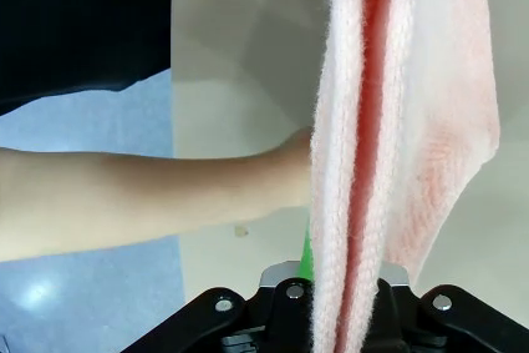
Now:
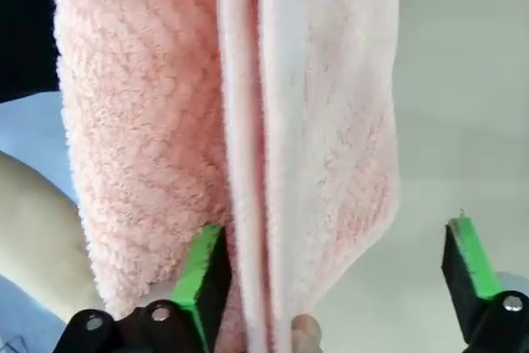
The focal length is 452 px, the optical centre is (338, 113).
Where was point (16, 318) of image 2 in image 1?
out of view
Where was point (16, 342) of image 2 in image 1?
out of view
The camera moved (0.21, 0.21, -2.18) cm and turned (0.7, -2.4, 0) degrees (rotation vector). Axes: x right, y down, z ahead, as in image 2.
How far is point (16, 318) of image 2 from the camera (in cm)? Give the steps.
In image 1: out of view, so can't triangulate
Estimated depth ≈ 230.6 cm
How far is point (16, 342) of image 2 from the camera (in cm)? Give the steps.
In image 1: out of view, so can't triangulate
Estimated depth ≈ 239.0 cm
